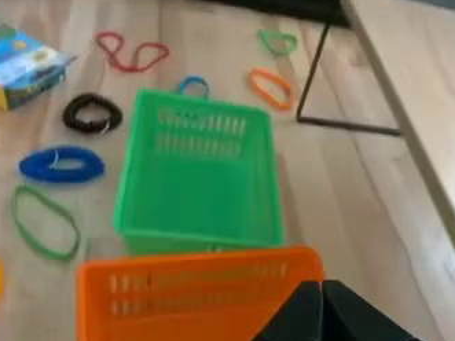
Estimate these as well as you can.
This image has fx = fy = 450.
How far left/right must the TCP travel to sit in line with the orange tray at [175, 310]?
Left 88 mm.
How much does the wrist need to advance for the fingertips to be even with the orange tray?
About 173 mm.
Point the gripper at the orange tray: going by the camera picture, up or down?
Down.
